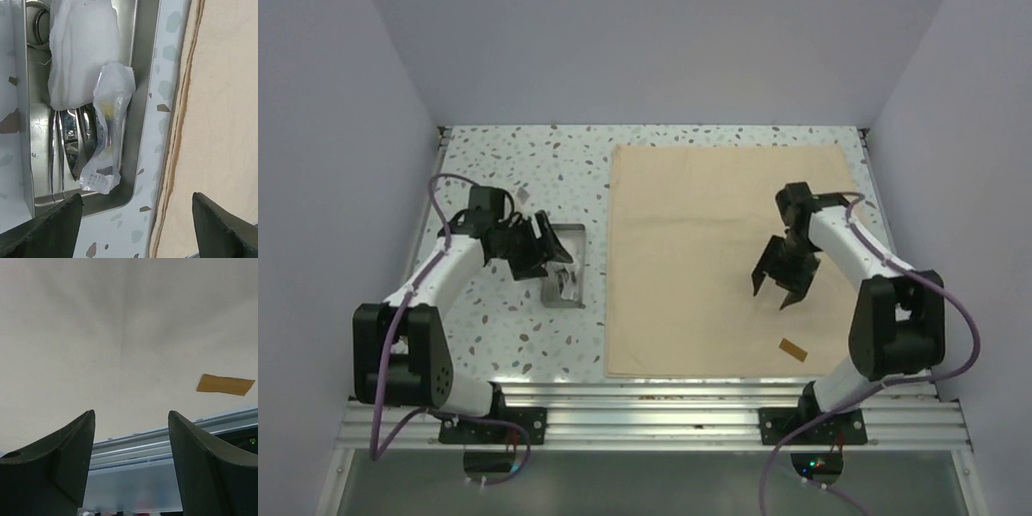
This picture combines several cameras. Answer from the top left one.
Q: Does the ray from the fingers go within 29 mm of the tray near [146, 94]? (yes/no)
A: Yes
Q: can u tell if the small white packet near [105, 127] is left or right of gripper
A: left
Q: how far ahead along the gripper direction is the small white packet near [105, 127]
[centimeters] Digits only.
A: 6.4
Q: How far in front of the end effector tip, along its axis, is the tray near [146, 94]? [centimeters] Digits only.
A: 8.6
